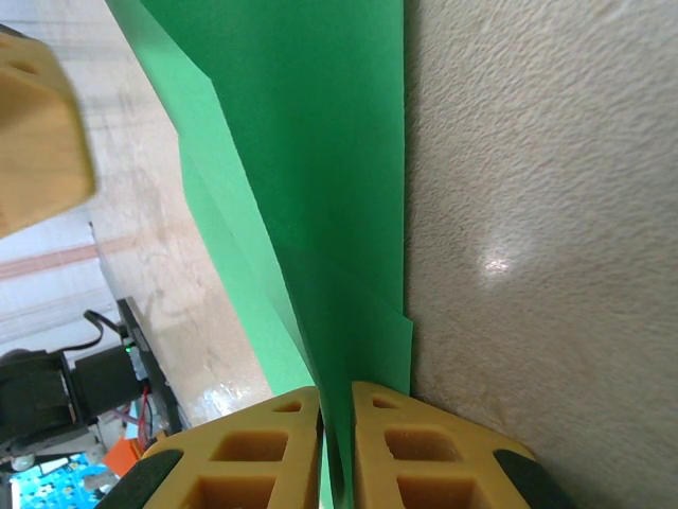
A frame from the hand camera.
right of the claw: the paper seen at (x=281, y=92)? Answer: No
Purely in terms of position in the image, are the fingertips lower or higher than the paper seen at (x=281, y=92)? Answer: Lower
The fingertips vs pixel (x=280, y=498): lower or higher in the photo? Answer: Higher
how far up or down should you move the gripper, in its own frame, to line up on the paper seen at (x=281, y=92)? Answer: Up: 6.5 centimetres
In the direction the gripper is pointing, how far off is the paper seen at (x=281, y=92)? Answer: 0.8 centimetres
